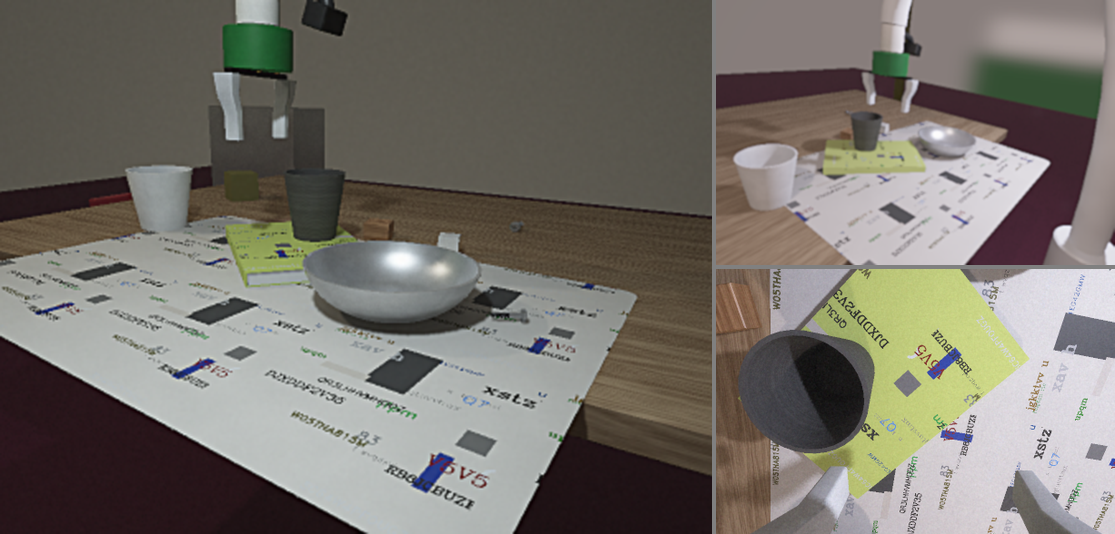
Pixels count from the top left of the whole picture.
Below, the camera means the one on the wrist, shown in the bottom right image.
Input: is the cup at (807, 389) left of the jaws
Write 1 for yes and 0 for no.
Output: 1
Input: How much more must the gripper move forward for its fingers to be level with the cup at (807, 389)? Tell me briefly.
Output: Approximately 3.8 inches.
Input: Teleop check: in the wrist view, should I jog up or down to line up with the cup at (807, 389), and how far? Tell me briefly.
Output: Estimate: 0.8 inches up.
